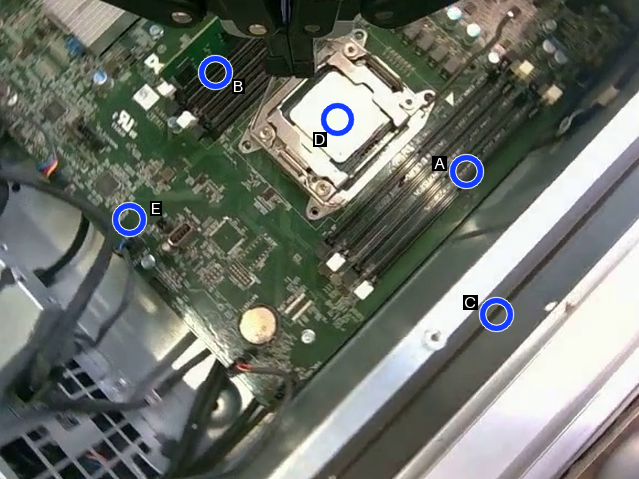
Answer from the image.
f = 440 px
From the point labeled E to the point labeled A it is 20 cm.
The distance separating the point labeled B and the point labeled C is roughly 22 cm.
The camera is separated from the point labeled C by 9 cm.
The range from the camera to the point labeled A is 25 cm.
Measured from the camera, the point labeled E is 26 cm away.
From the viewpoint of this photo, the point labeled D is 25 cm away.
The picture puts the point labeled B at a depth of 26 cm.
